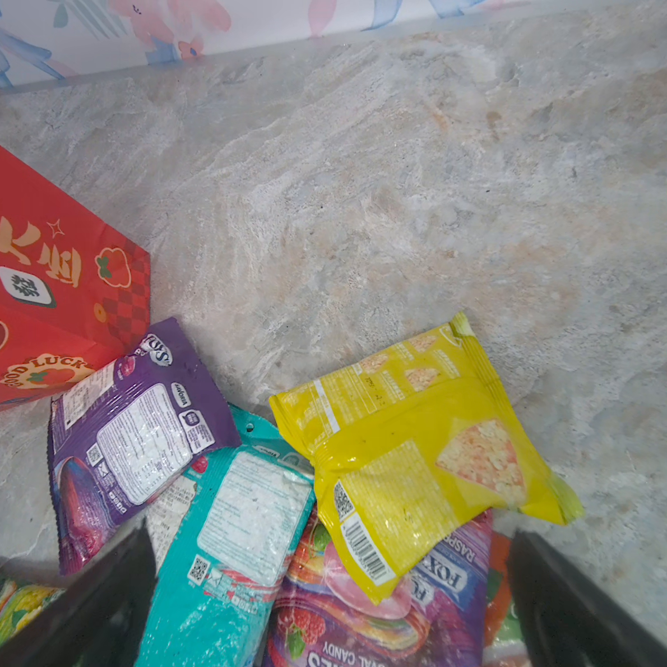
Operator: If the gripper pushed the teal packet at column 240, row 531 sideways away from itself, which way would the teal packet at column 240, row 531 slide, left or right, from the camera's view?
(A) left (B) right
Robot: A
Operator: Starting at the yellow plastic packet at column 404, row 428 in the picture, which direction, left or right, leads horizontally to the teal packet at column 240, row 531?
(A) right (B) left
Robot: B
